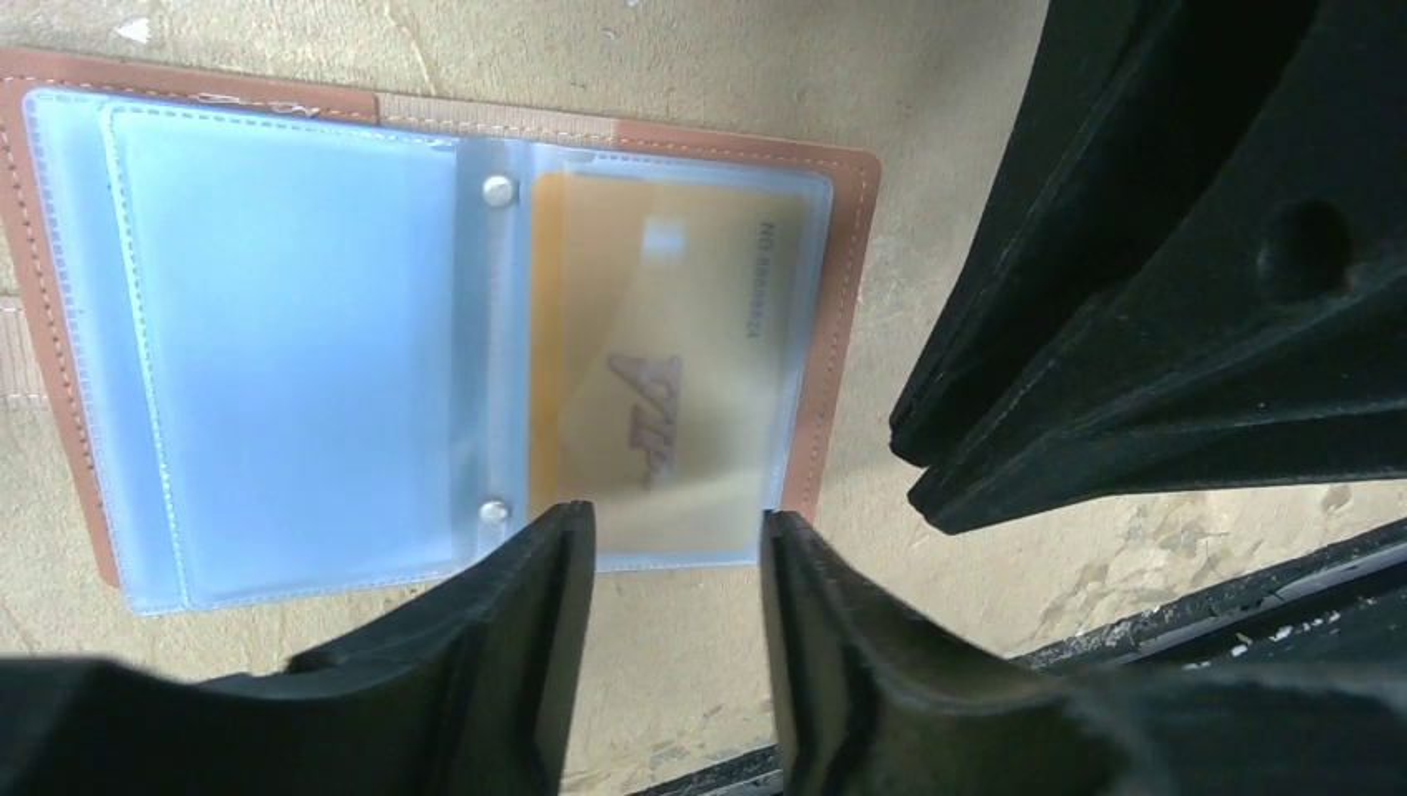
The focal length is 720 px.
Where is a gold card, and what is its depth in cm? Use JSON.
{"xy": [671, 294], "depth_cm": 16.1}
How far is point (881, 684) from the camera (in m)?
0.061
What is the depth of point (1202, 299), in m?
0.070
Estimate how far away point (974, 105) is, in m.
0.163
